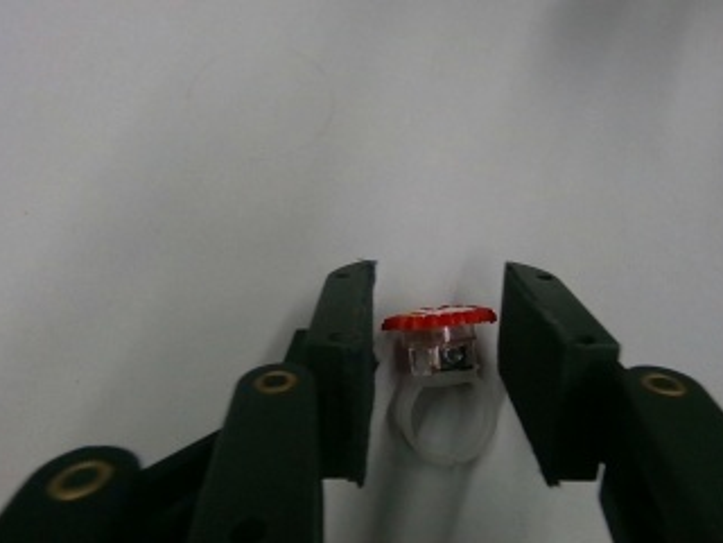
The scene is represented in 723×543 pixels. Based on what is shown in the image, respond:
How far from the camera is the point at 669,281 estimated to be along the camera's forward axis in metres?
0.122

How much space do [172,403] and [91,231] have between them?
48mm

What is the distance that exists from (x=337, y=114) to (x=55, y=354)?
9.1 centimetres

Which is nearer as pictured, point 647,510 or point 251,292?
point 647,510

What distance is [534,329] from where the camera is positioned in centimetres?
7.8

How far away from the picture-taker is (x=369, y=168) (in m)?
0.131

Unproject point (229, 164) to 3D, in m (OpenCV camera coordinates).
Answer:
(-0.034, -0.028, 0.130)

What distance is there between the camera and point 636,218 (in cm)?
12.8

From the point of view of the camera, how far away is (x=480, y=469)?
10.4cm

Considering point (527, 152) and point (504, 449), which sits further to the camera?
point (527, 152)

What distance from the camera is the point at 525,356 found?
81mm

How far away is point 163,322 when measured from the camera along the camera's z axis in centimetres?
11.4

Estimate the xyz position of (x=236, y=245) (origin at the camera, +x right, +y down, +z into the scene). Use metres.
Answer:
(-0.030, -0.006, 0.122)

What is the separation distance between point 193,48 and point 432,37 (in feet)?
0.234

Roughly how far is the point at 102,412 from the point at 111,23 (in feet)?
0.365

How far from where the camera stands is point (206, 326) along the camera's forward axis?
0.375 ft

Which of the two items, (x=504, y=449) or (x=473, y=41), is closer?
(x=504, y=449)
